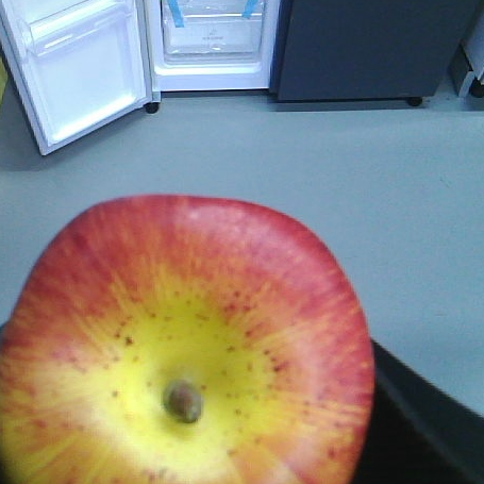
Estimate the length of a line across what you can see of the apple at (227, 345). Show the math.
Physical size ≈ 6.2 cm
Edges: (1, 345), (370, 345)
Apparent size = 370 - 1 = 369 px
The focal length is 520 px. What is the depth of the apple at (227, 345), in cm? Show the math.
Depth = focal length · physical size / apparent size = 520 · 6.2 / 369 = 8.7 cm
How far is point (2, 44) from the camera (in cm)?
118.5
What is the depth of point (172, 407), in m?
0.085
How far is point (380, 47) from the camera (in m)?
1.446
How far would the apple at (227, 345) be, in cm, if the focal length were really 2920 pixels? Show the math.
Depth = focal length · physical size / apparent size = 2920 · 6.2 / 369 = 49.1 cm
